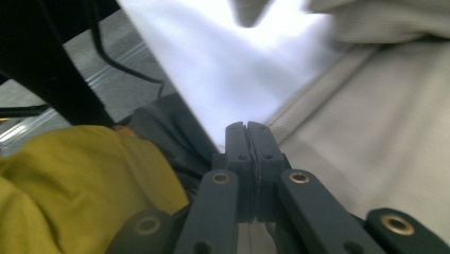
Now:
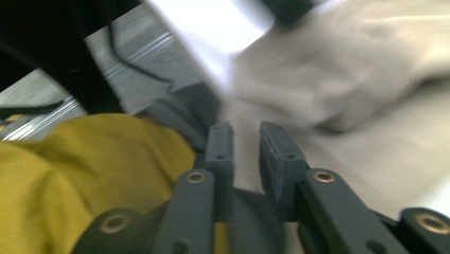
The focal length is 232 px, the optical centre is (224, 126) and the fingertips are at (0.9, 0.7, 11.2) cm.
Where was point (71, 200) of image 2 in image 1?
[34, 227]
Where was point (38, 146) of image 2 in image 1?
[8, 163]
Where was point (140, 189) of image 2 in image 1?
[115, 211]
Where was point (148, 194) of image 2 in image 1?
[121, 217]
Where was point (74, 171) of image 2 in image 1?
[45, 192]
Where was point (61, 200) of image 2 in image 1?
[22, 227]
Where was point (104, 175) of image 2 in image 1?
[77, 195]
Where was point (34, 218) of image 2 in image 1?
out of view
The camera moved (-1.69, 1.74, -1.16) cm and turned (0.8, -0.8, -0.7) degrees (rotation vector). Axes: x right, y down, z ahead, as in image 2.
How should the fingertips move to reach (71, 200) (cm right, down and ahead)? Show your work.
In image 1: (34, 227)
Lens distortion: small
With the camera's turn undone = (34, 227) rotated by (-0.8, 0.8, 0.7) degrees = (37, 227)
Shift in x = 37 − 71 = -34 px
Pixels from centre = 37 − 224 = -187 px
Depth = (focal length × move right − pixels from centre × move ahead) / shift = (232 × (-1.69) − (-187) × (-1.16)) / (-34) = (-392.08 − 216.92) / (-34) = -609 / (-34) = 17.9 cm
Right of the camera ≈ -12.0 cm
Down from the camera ≈ 5.8 cm
Offset = (right, down, depth) − fingertips = (-12.0, 5.8, 17.9) − (0.9, 0.7, 11.2) = (-12.9, 5.1, 6.7) cm
Between the fingers? no
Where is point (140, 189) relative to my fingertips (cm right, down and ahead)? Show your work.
In image 1: (115, 211)
Lens distortion: small
With the camera's turn undone = (115, 211) rotated by (-0.8, 0.8, 0.7) degrees = (117, 213)
Shift in y = 213 − 189 = 24 px
Pixels from centre = 213 − 126 = 87 px
Depth = (focal length × move down − pixels from centre × move ahead) / shift = (232 × 1.74 − 87 × (-1.16)) / 24 = (403.68 − (-100.92)) / 24 = 504.6 / 24 = 21.0 cm
Right of the camera = (x − centre x) × depth / focal length = (140 − 224) × 21.0 / 232 = -7.6 cm
Down from the camera = (y − centre y) × depth / focal length = (189 − 126) × 21.0 / 232 = 5.7 cm
Offset = (right, down, depth) − fingertips = (-7.6, 5.7, 21.0) − (0.9, 0.7, 11.2) = (-8.5, 5.0, 9.8) cm
Between the fingers? no
